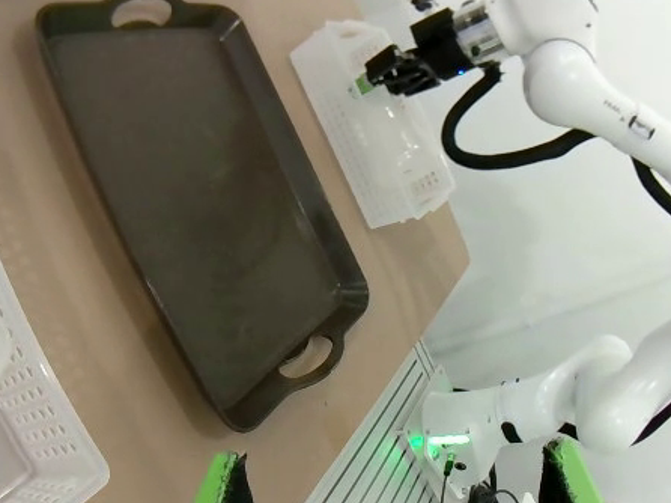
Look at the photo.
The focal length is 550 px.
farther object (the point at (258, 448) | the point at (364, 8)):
the point at (364, 8)
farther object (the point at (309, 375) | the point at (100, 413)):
the point at (309, 375)
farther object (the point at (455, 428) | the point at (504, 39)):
the point at (455, 428)
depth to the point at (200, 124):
533 millimeters
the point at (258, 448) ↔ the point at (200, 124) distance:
318 millimeters
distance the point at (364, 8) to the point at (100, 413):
1591 millimeters
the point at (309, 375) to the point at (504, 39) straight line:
465 millimeters
